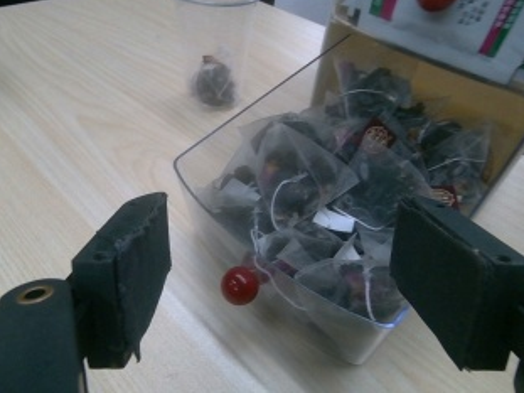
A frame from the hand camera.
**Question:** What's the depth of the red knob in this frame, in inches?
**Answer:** Roughly 6.4 inches from the viewpoint.

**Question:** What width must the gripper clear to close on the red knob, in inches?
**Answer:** It measures about 0.7 inches.

